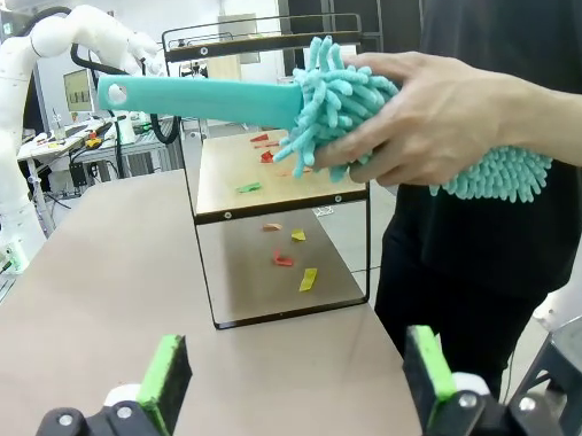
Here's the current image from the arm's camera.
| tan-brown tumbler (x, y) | tan-brown tumbler not visible |
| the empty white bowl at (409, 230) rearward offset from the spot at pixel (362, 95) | empty white bowl not visible |
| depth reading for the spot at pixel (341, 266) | 25 inches |
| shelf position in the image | (257, 176) |
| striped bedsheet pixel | not in the image |
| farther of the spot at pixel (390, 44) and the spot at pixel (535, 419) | the spot at pixel (390, 44) |
